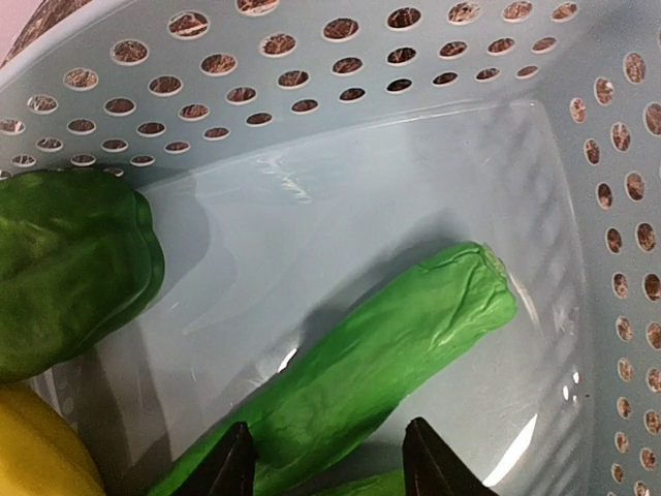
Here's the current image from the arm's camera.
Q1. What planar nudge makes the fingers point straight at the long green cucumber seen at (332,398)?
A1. 0.0 cm right, then 1.2 cm up

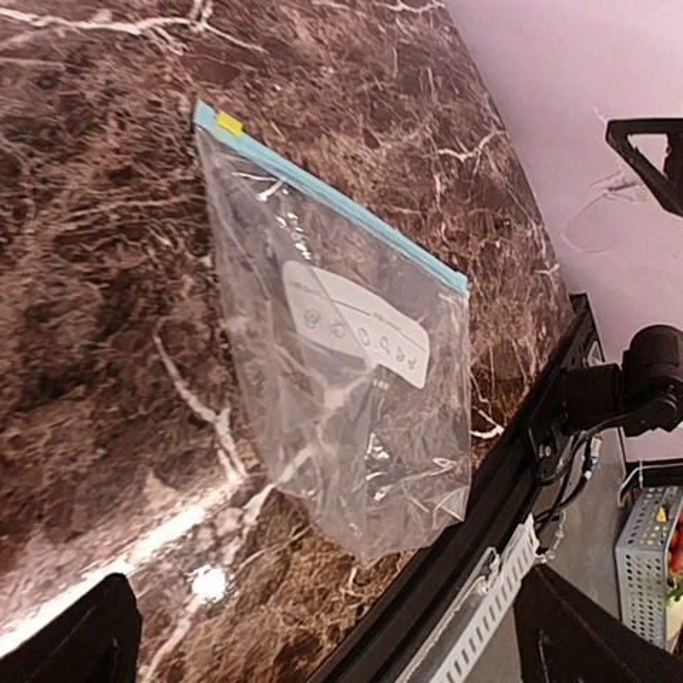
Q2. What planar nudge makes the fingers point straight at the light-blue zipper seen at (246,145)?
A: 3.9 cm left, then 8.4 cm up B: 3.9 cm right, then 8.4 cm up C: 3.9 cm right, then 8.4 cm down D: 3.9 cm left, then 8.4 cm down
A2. A

